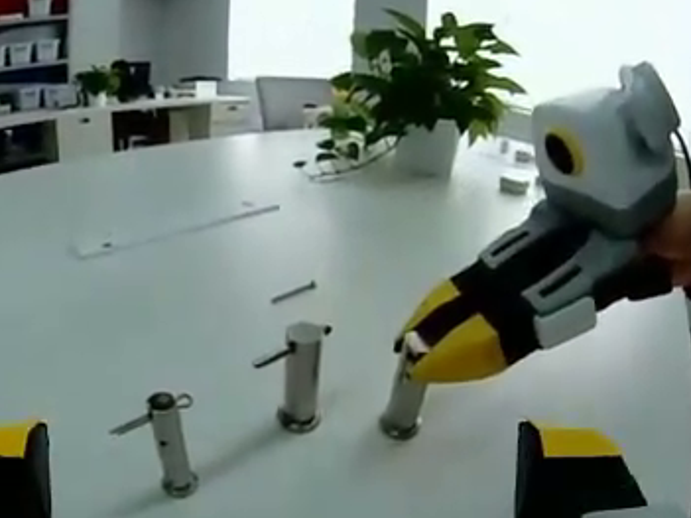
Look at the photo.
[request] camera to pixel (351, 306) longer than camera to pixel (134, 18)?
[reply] no
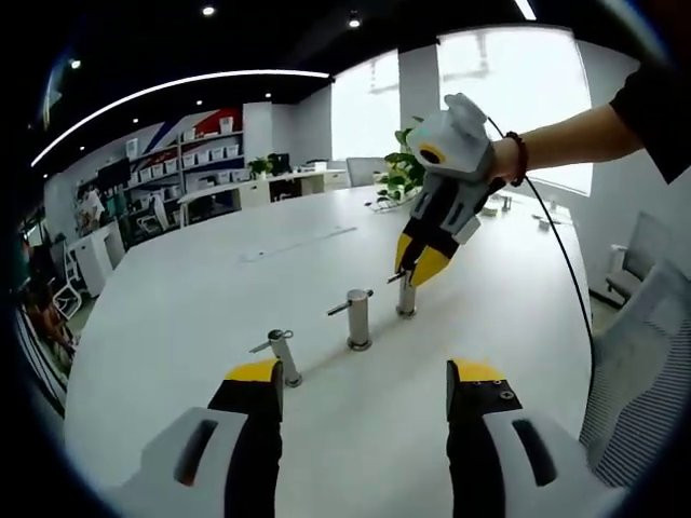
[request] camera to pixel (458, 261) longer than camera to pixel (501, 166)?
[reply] yes
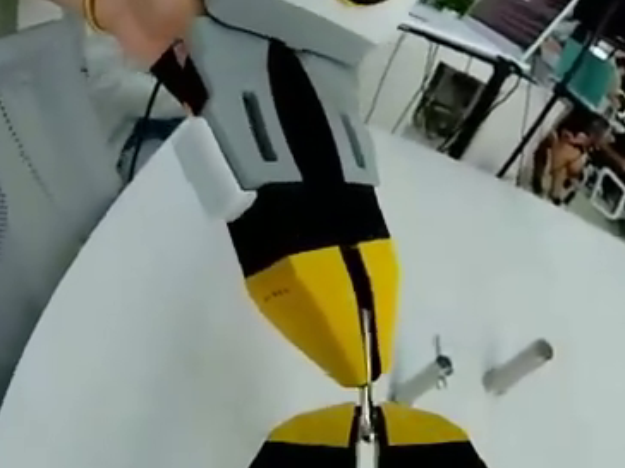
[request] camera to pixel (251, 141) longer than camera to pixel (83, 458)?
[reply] no
